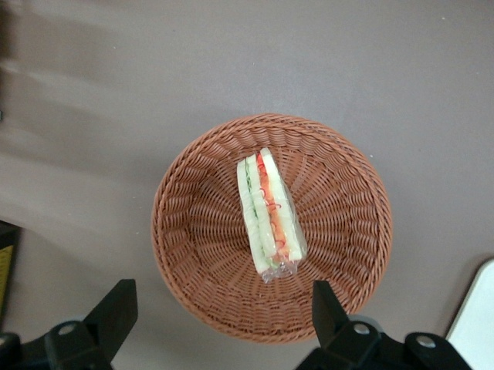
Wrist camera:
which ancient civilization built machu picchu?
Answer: the inca built machu picchu in the 15th century.
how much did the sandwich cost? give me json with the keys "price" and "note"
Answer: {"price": null, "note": "can't tell from the photo, no price is visible"}
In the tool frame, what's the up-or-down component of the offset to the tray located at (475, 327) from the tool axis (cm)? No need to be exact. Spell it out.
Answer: nineteen centimetres down
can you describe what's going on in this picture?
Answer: a wrapped sandwich sits in a round brown woven basket on a plain grey surface. two black gripper fingers poke in from the bottom, and parts of a dark and yellow object and a pale object show at the left and right edges.
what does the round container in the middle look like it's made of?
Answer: it looks like it's made of woven wicker or a similar woven material.
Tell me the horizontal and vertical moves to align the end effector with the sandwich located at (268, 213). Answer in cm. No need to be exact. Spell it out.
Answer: three centimetres to the right, then zero centimetres up
